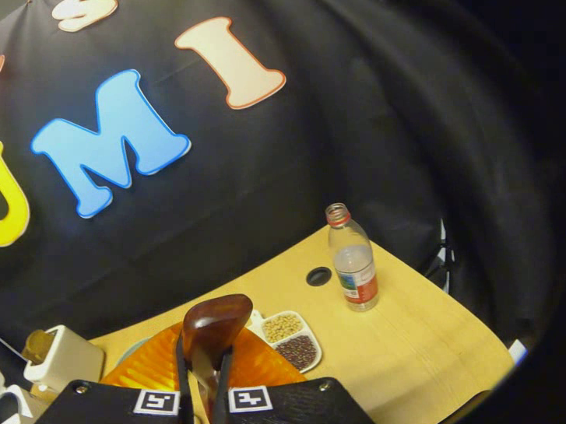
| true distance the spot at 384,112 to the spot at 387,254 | 39 centimeters. |
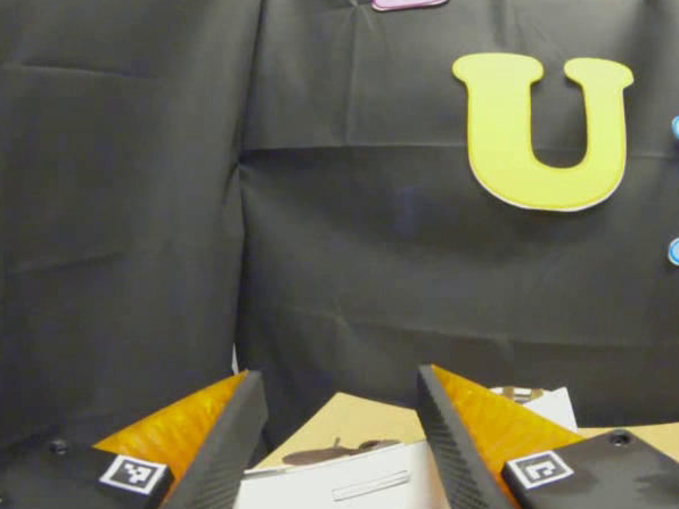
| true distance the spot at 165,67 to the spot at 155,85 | 6 centimeters. |
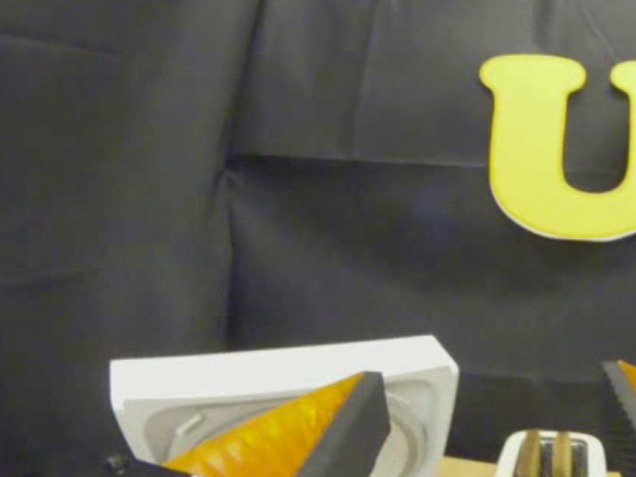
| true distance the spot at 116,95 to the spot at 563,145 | 76 centimeters. |
